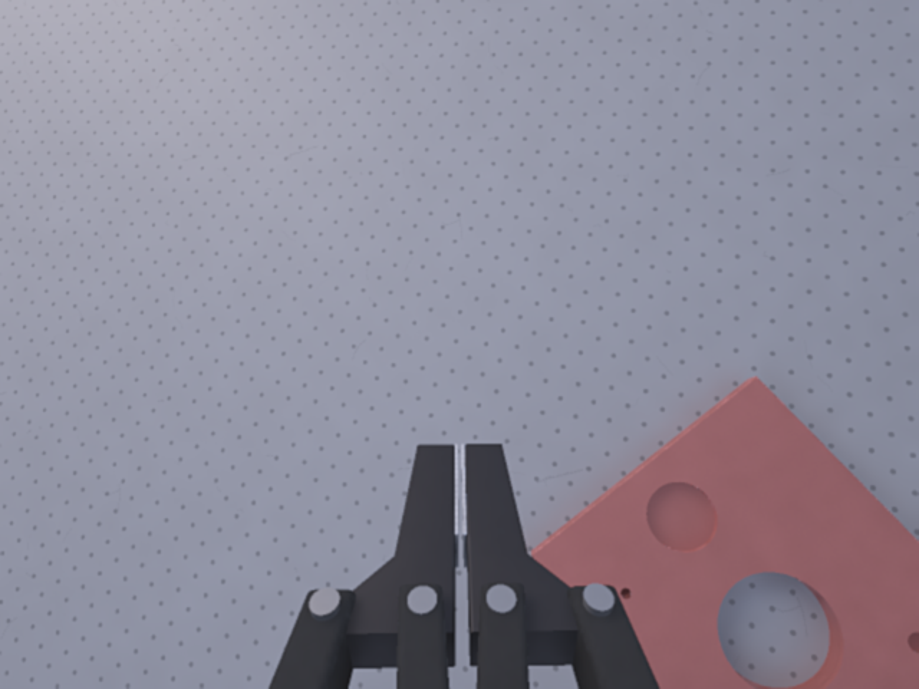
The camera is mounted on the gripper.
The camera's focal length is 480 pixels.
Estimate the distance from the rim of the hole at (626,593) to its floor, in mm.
6

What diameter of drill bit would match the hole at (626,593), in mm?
4

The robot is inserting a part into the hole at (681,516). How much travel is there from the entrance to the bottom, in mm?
3

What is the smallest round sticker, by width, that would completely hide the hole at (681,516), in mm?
29

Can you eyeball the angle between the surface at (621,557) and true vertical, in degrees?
90

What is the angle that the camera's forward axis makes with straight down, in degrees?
15

